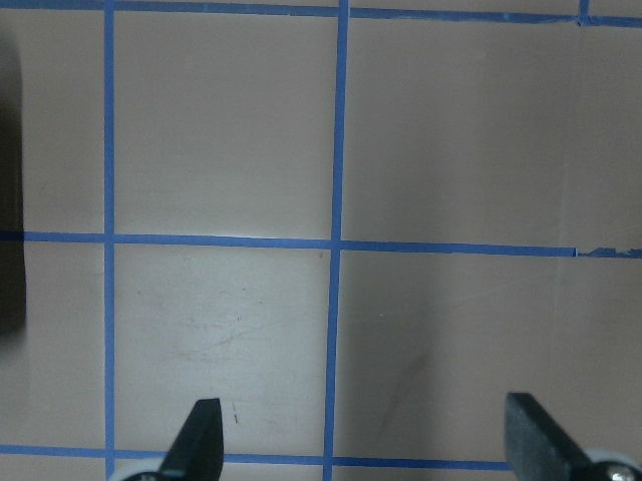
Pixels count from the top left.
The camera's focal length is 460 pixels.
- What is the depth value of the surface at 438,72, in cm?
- 47 cm
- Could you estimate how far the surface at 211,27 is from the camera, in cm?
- 47 cm
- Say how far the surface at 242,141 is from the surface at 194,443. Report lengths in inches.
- 16 in
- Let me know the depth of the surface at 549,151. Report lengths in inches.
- 19 in
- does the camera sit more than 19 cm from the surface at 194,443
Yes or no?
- no
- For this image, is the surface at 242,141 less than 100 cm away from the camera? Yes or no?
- yes
